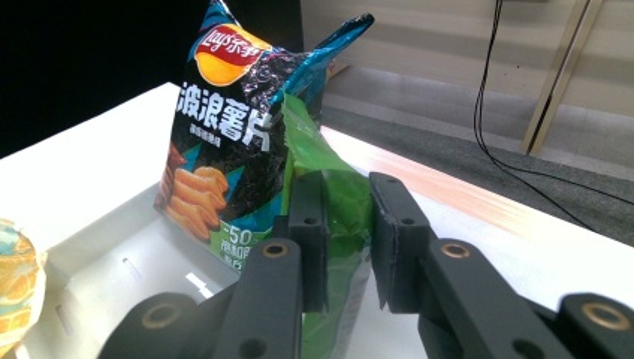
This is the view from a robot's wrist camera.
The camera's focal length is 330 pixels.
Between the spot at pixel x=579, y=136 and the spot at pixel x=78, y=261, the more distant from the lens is the spot at pixel x=579, y=136.
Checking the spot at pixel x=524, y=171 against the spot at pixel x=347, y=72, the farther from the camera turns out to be the spot at pixel x=347, y=72.
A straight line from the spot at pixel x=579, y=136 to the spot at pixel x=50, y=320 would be 1.62 m long.
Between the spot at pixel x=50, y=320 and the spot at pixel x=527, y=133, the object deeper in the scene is the spot at pixel x=527, y=133.
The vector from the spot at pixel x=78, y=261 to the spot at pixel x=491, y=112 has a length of 1.47 m.
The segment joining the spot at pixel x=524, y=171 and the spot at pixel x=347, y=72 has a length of 1.21 m.
